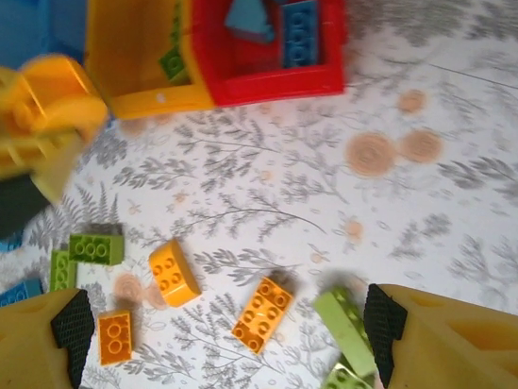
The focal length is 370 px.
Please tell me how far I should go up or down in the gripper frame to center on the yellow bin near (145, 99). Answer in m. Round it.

Shift 0.03m down.

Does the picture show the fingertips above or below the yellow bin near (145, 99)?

The fingertips appear below the yellow bin near (145, 99) in the picture.

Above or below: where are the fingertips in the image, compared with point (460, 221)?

In the image, the fingertips are below point (460, 221).

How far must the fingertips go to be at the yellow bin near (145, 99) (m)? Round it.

I'd put it at 0.31m.

